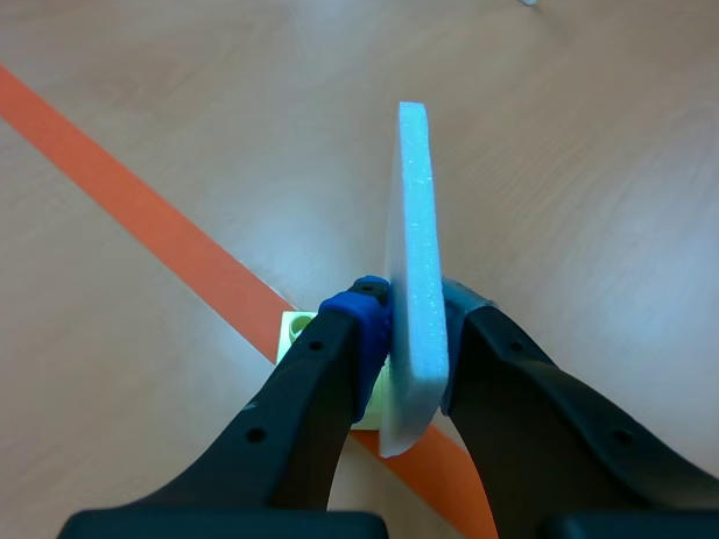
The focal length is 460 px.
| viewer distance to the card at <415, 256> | 9.3 centimeters |
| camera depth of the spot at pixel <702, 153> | 23.4 centimeters |
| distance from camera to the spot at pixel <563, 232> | 20.1 centimeters |
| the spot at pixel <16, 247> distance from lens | 18.2 centimeters |
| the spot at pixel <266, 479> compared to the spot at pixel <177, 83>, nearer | the spot at pixel <266, 479> |
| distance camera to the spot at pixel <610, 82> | 25.8 centimeters |
